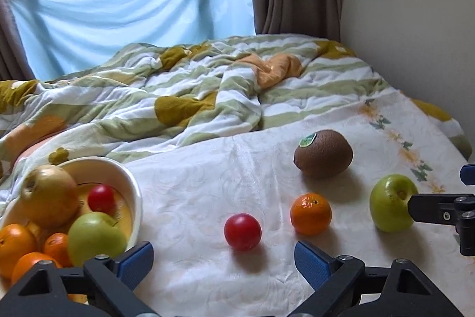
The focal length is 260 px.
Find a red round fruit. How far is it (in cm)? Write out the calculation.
Location: (242, 228)
Edges: (224, 232), (261, 232)
Size in the image = 261 − 224 = 37 px
Actual size ≈ 3.1 cm
Depth = focal length × actual size ÷ size in the image = 260 × 3.1 ÷ 37 = 21.8 cm
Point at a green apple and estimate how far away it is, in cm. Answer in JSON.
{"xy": [390, 195], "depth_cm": 18.8}
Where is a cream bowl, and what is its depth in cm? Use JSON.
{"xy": [98, 170], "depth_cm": 27.3}
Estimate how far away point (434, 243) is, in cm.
19.1
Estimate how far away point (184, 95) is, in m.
0.788
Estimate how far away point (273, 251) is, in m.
0.215
